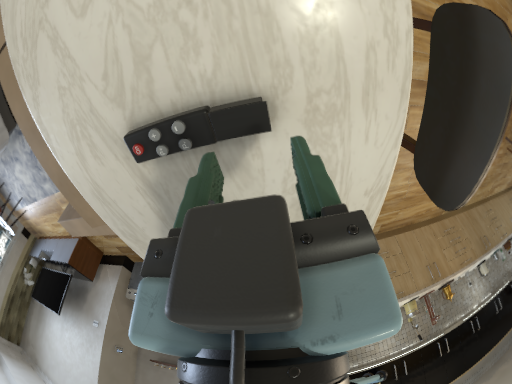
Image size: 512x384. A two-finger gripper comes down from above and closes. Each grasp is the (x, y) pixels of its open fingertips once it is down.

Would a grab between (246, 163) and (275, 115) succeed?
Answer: No

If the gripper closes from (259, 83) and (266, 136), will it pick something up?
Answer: No

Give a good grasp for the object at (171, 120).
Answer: [[182, 102], [200, 149]]

